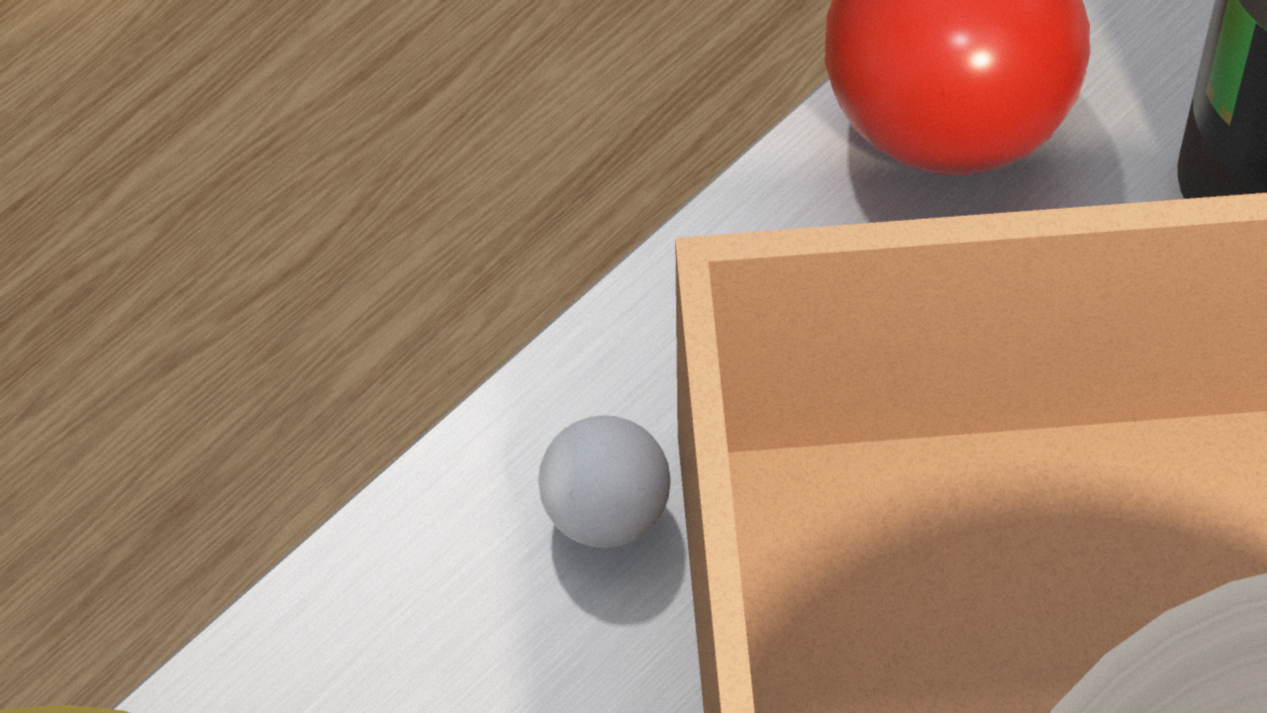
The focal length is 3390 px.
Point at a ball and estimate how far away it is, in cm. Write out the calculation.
Pixel: (604, 481)
Opposite edges: (604, 415), (604, 547)
Span in the image = 547 - 415 = 132 px
Actual span ≈ 3.9 cm
Depth = focal length · actual span / span in the image = 3390 · 3.9 / 132 = 100.2 cm
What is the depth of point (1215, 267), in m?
0.964
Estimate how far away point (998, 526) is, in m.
1.028
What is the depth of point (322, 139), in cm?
217.6
